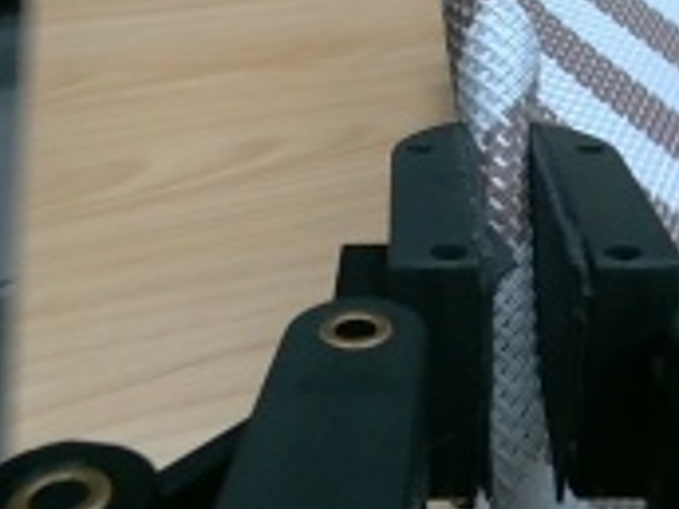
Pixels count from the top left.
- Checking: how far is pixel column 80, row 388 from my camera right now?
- The camera is 25.1 cm from pixel column 80, row 388.
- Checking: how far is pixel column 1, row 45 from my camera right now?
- The camera is 168.1 cm from pixel column 1, row 45.
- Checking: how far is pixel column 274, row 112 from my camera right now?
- The camera is 34.2 cm from pixel column 274, row 112.
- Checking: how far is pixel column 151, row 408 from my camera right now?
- The camera is 24.4 cm from pixel column 151, row 408.
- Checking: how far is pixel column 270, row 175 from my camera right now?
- The camera is 31.5 cm from pixel column 270, row 175.
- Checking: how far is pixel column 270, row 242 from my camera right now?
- The camera is 28.9 cm from pixel column 270, row 242.
